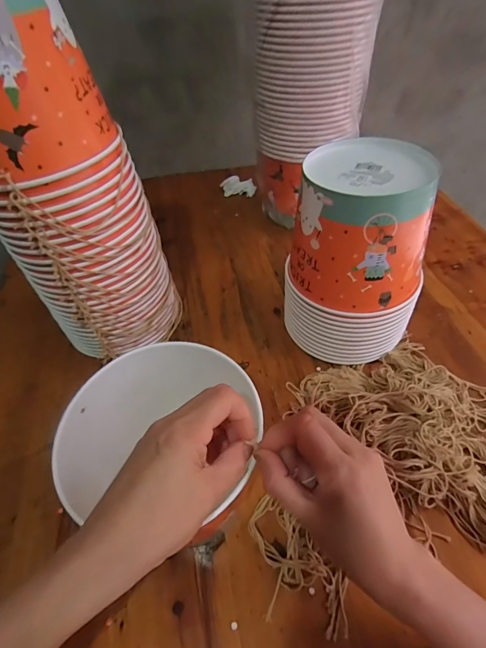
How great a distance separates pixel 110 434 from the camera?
310mm

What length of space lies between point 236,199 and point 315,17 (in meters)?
0.348

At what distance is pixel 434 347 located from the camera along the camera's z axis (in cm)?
48.1

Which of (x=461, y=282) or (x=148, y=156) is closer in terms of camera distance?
(x=461, y=282)

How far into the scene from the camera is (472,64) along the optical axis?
784 millimetres

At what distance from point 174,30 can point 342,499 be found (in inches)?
31.42

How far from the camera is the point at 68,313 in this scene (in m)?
0.434

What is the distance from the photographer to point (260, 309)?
1.791 feet

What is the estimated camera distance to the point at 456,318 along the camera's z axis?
0.506m

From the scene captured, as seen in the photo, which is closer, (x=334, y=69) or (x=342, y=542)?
(x=342, y=542)

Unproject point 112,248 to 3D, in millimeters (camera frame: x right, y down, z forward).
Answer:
(-140, -82, 386)

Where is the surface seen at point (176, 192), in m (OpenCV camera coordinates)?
(-0.147, -0.289, 0.790)

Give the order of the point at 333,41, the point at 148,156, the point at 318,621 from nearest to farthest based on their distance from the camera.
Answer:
the point at 318,621
the point at 333,41
the point at 148,156

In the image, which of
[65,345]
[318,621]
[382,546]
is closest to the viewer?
[382,546]

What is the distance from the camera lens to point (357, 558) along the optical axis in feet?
0.739

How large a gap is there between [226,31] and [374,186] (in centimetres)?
53.2

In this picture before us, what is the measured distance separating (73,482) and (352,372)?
32.6 centimetres

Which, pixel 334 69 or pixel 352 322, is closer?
pixel 352 322

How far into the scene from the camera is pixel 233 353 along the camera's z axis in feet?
1.640

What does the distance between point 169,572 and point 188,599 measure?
0.093 ft

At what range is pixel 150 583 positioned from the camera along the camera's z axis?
0.334m

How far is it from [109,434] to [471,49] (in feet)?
3.319

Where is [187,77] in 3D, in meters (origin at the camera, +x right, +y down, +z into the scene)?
(-0.112, -0.494, 0.719)
